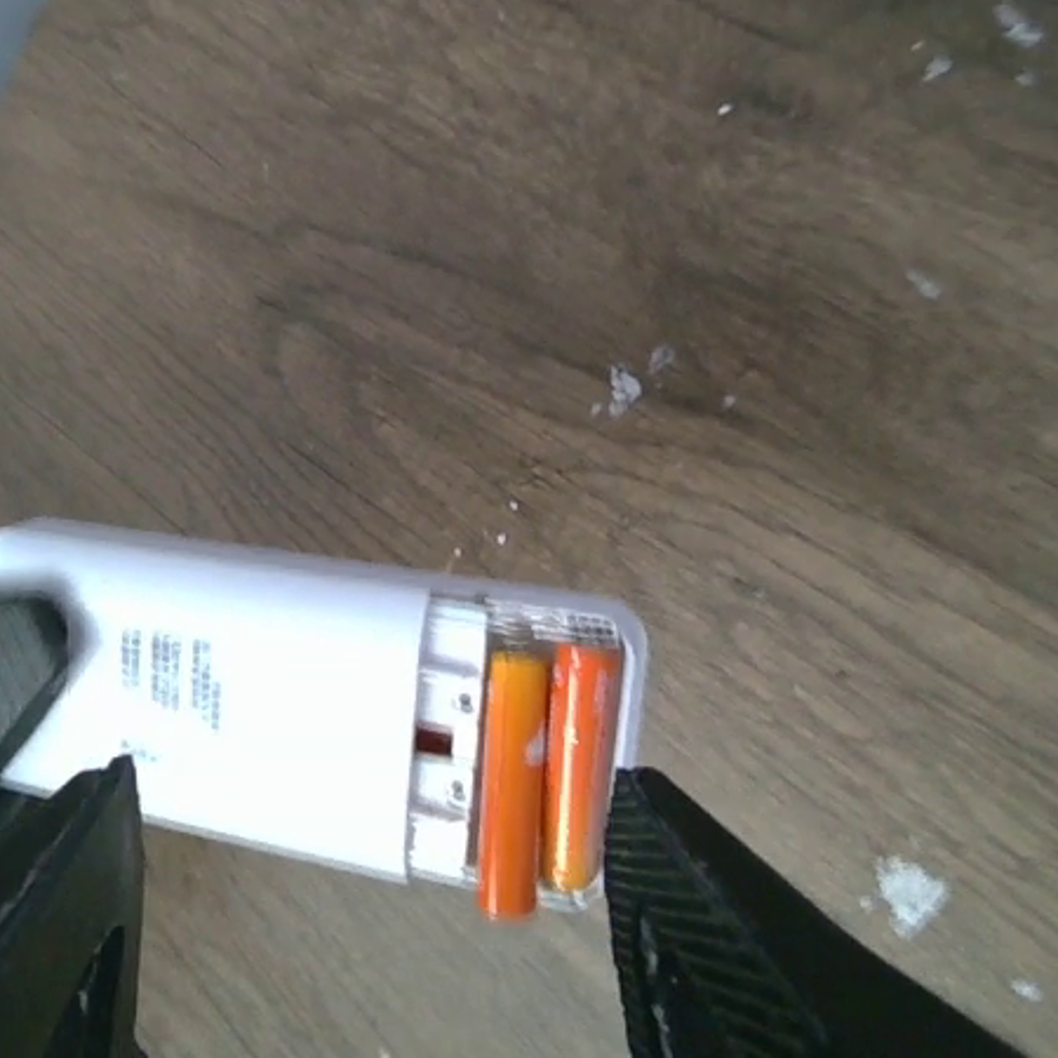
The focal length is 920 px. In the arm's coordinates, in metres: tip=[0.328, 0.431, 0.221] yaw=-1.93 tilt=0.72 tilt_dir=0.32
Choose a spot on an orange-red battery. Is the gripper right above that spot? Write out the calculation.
Orange-red battery: at (511, 788)
Going straight down, the gripper lands at: (593, 740)
Error right in the image ≈ -0.013 m
Error up in the image ≈ -0.008 m
Image right, in the arm's axes = (cos(yaw), sin(yaw)) = (cos(-1.93), sin(-1.93)) = (-0.352, -0.936)
Image up, in the arm's axes = (-sin(yaw), cos(yaw)) = (0.936, -0.352)
Move = error right × image right + error up × image up = -0.013 × (-0.352, -0.936) + (-0.008) × (0.936, -0.352) = (-0.003, 0.015) m
Target = tip + move = (0.328, 0.431) + (-0.003, 0.015) = (0.325, 0.446) m
Length of the move = √((-0.003)² + 0.015²) = 0.015 m
Lined up (within 0.02 m)? 0.015 < 0.02, so yes
